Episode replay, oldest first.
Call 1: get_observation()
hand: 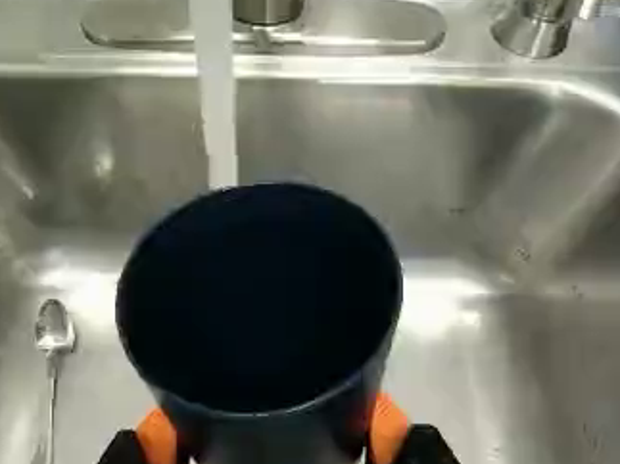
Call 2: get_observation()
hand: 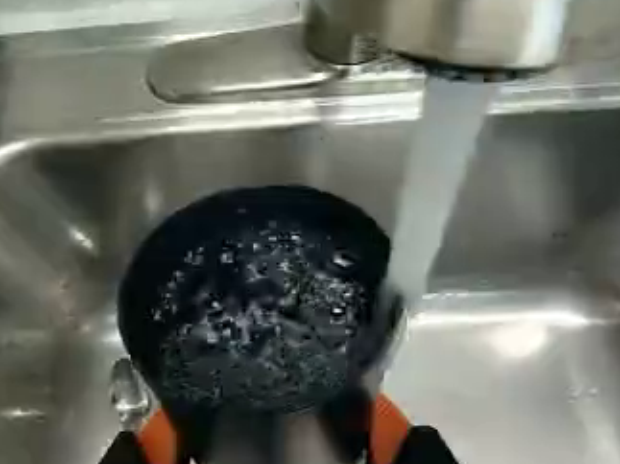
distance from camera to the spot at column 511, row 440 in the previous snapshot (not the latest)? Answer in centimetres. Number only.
39.6
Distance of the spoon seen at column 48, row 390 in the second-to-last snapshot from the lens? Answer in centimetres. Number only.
39.2
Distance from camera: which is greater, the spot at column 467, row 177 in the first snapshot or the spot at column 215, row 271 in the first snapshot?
spot at column 467, row 177 in the first snapshot
